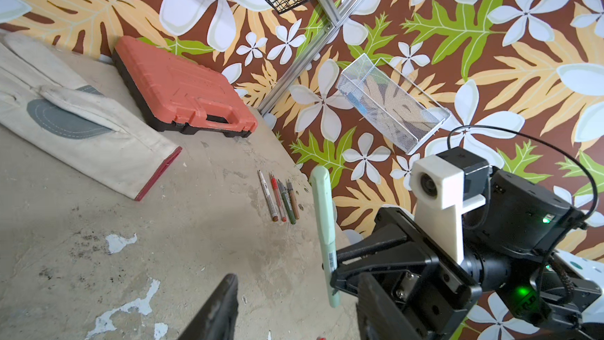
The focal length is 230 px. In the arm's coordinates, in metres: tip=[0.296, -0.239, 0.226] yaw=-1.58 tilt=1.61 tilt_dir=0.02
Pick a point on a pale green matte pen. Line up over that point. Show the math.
Pale green matte pen: at (328, 234)
Going straight down, the gripper lands: below the image
Offset right in the image ~ 0.039 m
Offset up in the image ~ 0.068 m
Image right, in the arm's axes = (cos(yaw), sin(yaw)) = (cos(-1.58), sin(-1.58)) = (-0.009, -1.000)
Image up, in the arm's axes = (-sin(yaw), cos(yaw)) = (1.000, -0.009)
Move = offset right * image right + offset up * image up = 0.039 * (-0.009, -1.000) + 0.068 * (1.000, -0.009) = (0.068, -0.040) m
New position = tip + move = (0.296, -0.239) + (0.068, -0.040) = (0.364, -0.279) m
Length of the move = sqrt(0.068**2 + (-0.040)**2) = 0.079 m
Lined up to begin with (within 0.02 m)? 0.079 >= 0.02, so no
